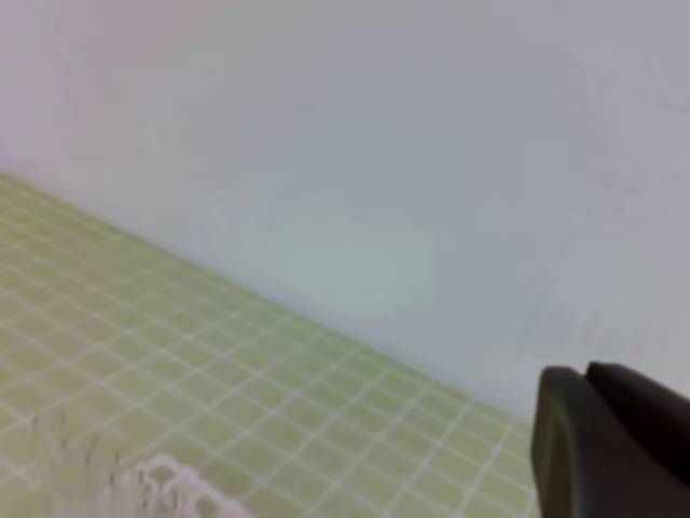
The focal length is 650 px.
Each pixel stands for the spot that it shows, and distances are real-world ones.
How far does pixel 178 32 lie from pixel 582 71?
48.6cm

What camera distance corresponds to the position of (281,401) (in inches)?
25.77

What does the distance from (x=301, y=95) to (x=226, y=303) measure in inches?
10.54

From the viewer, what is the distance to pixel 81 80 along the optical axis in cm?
92.2

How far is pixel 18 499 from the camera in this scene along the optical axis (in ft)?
1.572

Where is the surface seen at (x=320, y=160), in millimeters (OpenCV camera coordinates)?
(-15, -135, 755)

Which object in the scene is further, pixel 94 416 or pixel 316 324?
pixel 316 324

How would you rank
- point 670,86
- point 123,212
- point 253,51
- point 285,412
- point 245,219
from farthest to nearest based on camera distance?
point 123,212 → point 245,219 → point 253,51 → point 285,412 → point 670,86

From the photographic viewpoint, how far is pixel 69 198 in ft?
3.293

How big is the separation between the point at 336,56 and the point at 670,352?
446mm

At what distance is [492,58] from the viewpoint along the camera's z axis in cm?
62.4

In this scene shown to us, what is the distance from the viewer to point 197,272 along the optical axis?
0.881m

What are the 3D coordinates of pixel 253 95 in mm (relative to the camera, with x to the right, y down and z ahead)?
(-94, -216, 779)

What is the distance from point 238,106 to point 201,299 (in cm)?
24.0

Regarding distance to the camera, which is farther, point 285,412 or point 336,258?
point 336,258

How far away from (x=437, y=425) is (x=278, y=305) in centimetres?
26.8

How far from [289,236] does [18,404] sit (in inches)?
14.17

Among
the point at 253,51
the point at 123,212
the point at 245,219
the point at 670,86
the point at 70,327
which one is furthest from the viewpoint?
the point at 123,212

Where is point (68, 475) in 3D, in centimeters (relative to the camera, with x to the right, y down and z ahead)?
(-17.5, 13.1, 43.7)

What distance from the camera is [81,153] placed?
37.95 inches

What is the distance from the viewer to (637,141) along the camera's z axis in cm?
57.9

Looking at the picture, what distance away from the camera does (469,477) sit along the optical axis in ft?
2.003

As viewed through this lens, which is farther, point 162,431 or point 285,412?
point 285,412
